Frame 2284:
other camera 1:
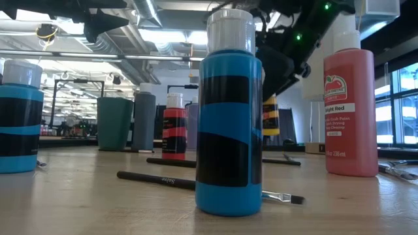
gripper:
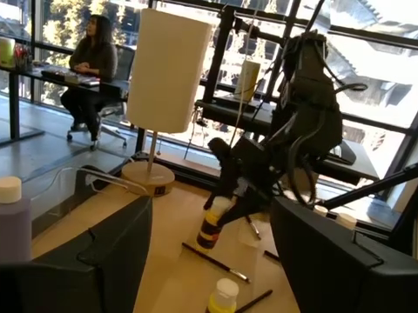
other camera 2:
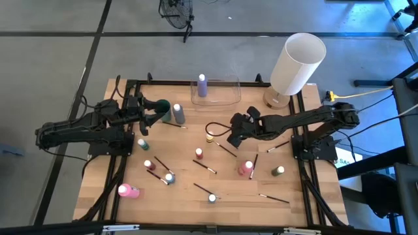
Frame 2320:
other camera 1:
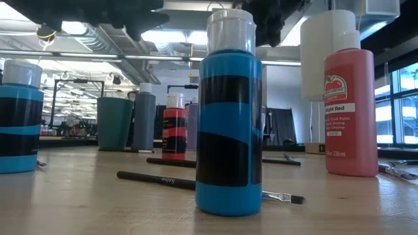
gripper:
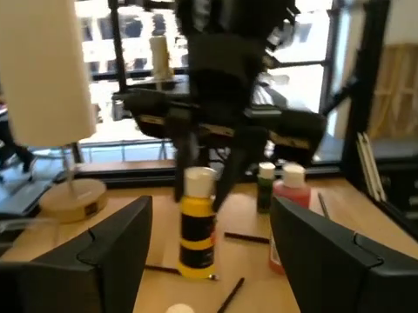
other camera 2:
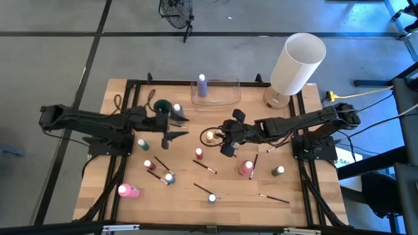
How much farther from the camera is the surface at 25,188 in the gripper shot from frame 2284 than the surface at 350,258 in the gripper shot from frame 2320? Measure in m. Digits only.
1.9
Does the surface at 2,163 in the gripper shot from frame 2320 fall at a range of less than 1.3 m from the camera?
No.
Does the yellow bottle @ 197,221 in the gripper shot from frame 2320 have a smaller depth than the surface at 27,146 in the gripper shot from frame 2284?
Yes.
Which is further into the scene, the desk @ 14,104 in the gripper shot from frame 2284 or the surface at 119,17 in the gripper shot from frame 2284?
surface at 119,17 in the gripper shot from frame 2284
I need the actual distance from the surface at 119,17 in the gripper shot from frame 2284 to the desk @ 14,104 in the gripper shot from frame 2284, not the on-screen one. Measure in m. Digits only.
1.6
